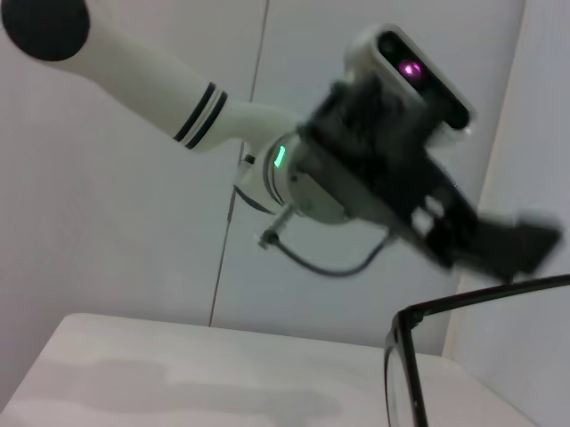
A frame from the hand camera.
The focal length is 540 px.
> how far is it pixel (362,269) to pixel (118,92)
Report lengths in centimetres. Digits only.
48.1
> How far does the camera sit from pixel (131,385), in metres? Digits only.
0.557
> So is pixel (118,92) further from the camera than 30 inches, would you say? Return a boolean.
False
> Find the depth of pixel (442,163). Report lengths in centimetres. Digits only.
78.4
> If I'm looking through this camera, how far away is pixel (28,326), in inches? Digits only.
28.2
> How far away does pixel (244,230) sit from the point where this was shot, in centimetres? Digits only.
74.7
